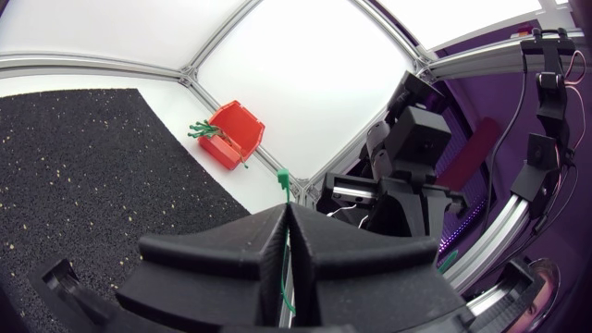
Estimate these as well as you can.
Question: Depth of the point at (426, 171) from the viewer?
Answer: 161 millimetres

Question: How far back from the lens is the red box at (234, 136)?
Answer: 726 millimetres

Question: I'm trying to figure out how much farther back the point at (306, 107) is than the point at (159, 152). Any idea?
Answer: 425 millimetres

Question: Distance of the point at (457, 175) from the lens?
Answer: 1876 millimetres

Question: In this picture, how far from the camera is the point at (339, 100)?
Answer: 784 millimetres

